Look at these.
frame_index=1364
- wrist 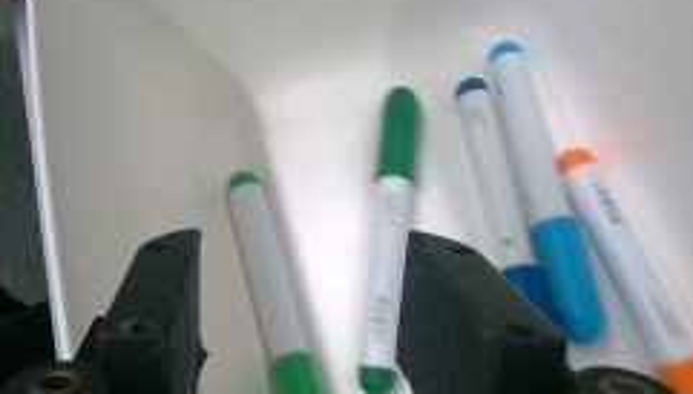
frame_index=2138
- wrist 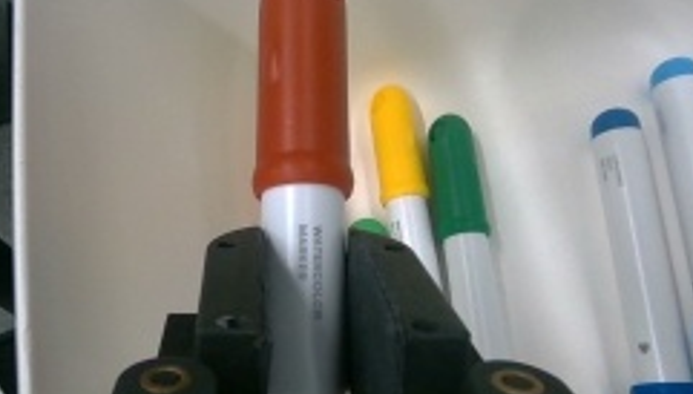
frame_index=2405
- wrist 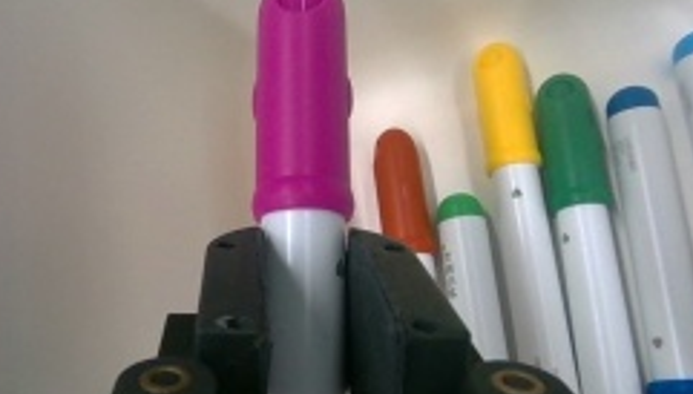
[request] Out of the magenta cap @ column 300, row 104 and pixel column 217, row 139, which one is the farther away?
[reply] pixel column 217, row 139
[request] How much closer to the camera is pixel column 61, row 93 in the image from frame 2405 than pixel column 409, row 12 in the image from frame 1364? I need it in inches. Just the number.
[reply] 6.7
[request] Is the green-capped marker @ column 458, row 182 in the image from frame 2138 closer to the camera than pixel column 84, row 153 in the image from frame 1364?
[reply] no
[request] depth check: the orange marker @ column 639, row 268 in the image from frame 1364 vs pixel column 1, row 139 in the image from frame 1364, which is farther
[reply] pixel column 1, row 139 in the image from frame 1364
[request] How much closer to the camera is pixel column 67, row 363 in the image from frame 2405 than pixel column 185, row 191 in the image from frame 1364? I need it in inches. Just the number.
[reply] 5.3
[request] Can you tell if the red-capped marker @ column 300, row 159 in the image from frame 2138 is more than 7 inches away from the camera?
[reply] no
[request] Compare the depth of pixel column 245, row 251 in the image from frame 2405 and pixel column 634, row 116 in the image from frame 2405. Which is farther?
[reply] pixel column 634, row 116 in the image from frame 2405
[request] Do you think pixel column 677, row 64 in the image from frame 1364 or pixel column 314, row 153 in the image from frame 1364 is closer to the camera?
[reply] pixel column 677, row 64 in the image from frame 1364
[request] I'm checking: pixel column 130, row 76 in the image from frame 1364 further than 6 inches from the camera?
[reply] yes
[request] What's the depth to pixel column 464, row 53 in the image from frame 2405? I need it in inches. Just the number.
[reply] 9.0
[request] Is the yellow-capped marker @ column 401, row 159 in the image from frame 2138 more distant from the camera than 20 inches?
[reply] no
